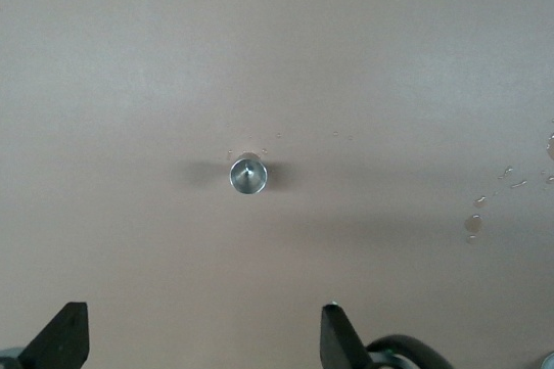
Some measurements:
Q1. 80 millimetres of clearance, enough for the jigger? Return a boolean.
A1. True

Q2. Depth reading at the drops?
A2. Estimated at 628 millimetres.

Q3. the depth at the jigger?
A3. Estimated at 621 millimetres.

